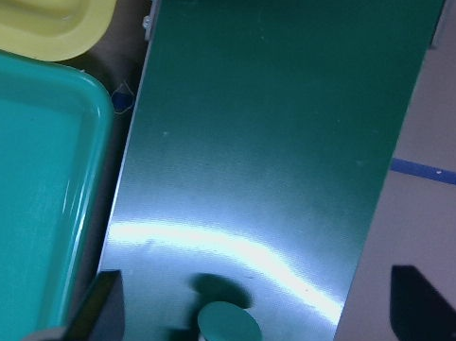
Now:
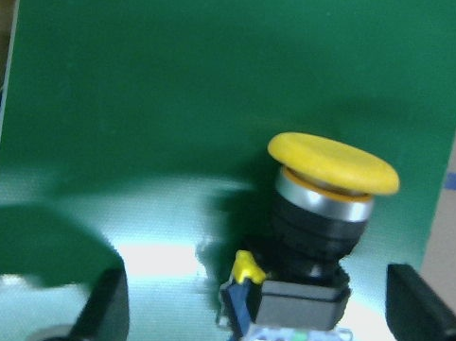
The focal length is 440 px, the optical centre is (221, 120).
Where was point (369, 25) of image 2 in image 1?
[346, 66]
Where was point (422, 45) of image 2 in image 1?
[379, 80]
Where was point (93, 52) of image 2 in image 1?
[185, 78]
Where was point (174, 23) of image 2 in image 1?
[230, 63]
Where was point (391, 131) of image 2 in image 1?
[357, 131]
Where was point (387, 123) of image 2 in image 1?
[355, 125]
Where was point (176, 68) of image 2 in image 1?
[230, 88]
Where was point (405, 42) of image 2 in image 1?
[368, 78]
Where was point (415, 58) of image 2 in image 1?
[375, 87]
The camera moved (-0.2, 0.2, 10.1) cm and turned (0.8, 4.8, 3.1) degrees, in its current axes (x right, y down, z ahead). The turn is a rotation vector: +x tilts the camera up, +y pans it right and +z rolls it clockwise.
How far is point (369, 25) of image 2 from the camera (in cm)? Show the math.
Match in image 1: (346, 66)
Lens distortion: small
With the camera's turn undone = (346, 66) rotated by (-0.8, -4.8, -3.1) degrees = (304, 68)
Parallax in x = 304 - 369 = -65 px
Pixels from centre = 304 - 221 = 83 px
Depth = (focal length · move right - pixels from centre · move ahead) / parallax = (440 · (-0.2) - 83 · 10.1) / (-65) = (-88 - 838.3) / (-65) = -926.3 / (-65) = 14.3 cm
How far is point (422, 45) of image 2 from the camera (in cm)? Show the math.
Match in image 1: (379, 80)
Lens distortion: small
With the camera's turn undone = (379, 80) rotated by (-0.8, -4.8, -3.1) degrees = (336, 80)
Parallax in x = 336 - 422 = -86 px
Pixels from centre = 336 - 221 = 115 px
Depth = (focal length · move right - pixels from centre · move ahead) / parallax = (440 · (-0.2) - 115 · 10.1) / (-86) = (-88 - 1161.5) / (-86) = -1249.5 / (-86) = 14.5 cm
